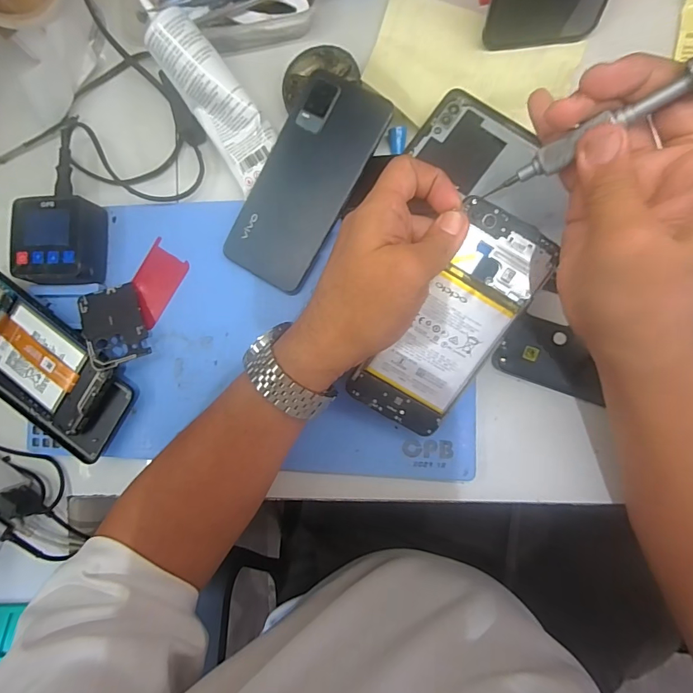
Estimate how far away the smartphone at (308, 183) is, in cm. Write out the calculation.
Edges: (362, 83), (256, 277)
Physical size parallel to the image plane ≈ 17.3 cm
Size in pixels = √((362 - 256)² + (277 - 83)²) = 221 px
Focal length ≈ 420 px
Distance = focal length × physical size / size in pixels = 420 × 17.3 / 221 = 32.9 cm
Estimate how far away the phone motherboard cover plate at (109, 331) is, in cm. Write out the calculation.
Edges: (101, 290), (126, 362)
Physical size parallel to the image plane ≈ 6.3 cm
Size in pixels = √((126 - 101)² + (362 - 290)²) = 76 px
Distance = focal length × physical size / size in pixels = 420 × 6.3 / 76 = 34.8 cm
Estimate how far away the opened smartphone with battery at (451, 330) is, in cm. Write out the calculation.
Edges: (518, 218), (388, 419)
Physical size parallel to the image plane ≈ 15.9 cm
Size in pixels = √((518 - 388)² + (419 - 218)²) = 239 px
Distance = focal length × physical size / size in pixels = 420 × 15.9 / 239 = 27.9 cm
